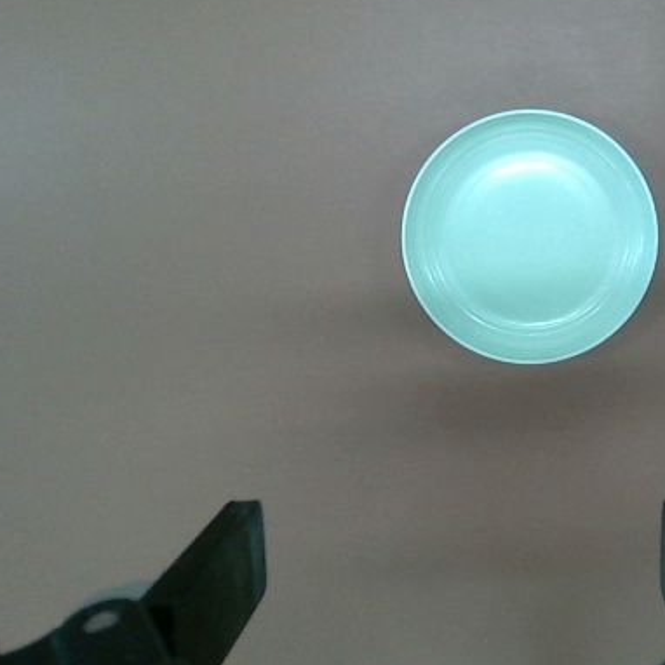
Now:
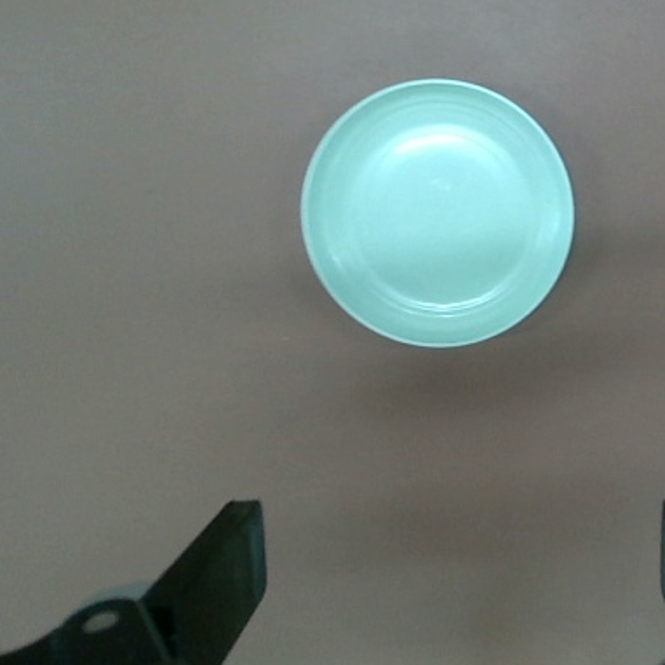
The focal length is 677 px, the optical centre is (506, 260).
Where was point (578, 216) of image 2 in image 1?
[662, 242]
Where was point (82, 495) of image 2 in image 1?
[181, 490]
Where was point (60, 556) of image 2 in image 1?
[157, 547]
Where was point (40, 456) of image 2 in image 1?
[146, 451]
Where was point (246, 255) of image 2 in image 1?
[345, 269]
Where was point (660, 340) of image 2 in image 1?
out of view
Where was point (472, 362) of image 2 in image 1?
[553, 380]
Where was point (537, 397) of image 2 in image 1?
[614, 417]
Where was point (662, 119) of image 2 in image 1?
out of view
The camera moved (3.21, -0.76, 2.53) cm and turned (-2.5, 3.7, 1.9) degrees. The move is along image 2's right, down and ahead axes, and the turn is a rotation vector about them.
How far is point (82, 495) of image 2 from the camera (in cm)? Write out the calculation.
In image 1: (181, 490)
Lens distortion: small
Corrected for the turn = (181, 490) rotated by (2.5, -3.7, -1.9) degrees = (138, 476)
Parallax in x = 138 - 82 = 56 px
Pixels from centre = 138 - 506 = -368 px
Depth = (focal length × move right - pixels from centre × move ahead) / parallax = (677 × 3.21 - (-368) × 2.53) / 56 = (2173.17 - (-931.04)) / 56 = 3104.21 / 56 = 55.4 cm
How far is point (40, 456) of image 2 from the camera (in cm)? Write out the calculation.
In image 1: (146, 451)
Lens distortion: small
Corrected for the turn = (146, 451) rotated by (2.5, -3.7, -1.9) degrees = (99, 439)
Parallax in x = 99 - 40 = 59 px
Pixels from centre = 99 - 506 = -407 px
Depth = (focal length × move right - pixels from centre × move ahead) / parallax = (677 × 3.21 - (-407) × 2.53) / 59 = (2173.17 - (-1029.71)) / 59 = 3202.88 / 59 = 54.3 cm
